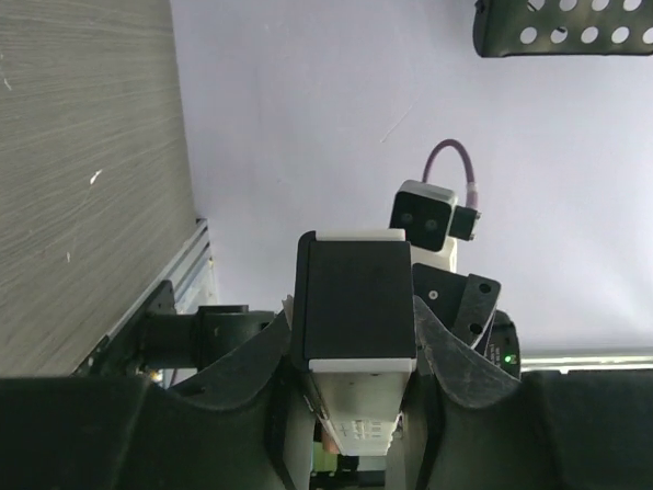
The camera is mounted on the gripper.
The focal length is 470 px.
Seen from the camera, the surface at (135,269) lies at a depth of 0.562 m.
Measured from the camera, the surface at (339,411) is 0.111 m away.
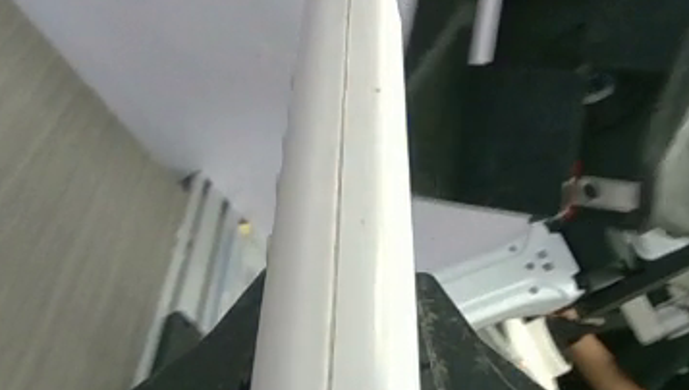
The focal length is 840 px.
Seen from the camera, the surface at (280,130) lies at a depth of 0.835 m.
Measured from the camera, the surface at (248,87) is 0.809 m away.
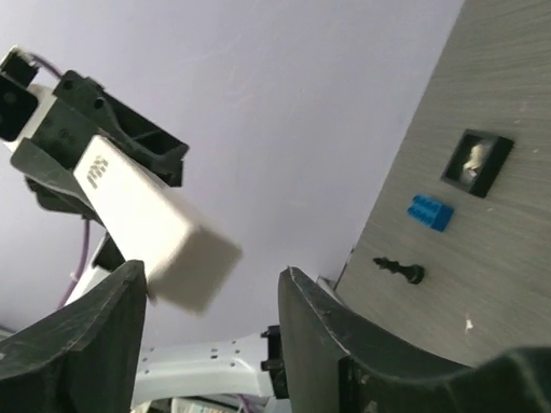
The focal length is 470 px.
Seen from the camera, the surface at (97,302) lies at a depth of 0.100 m.
Measured from the camera, the surface at (297,286) is 0.119 m away.
